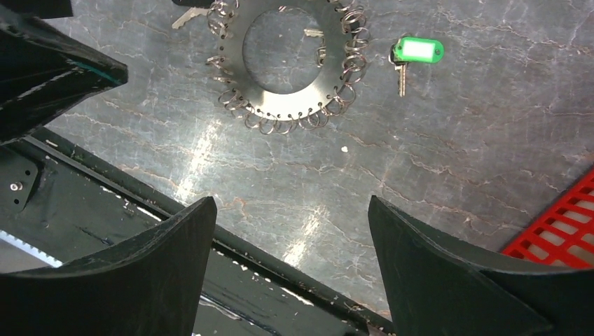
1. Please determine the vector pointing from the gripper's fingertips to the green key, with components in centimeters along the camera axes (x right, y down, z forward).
(12.1, -13.6, 14.9)
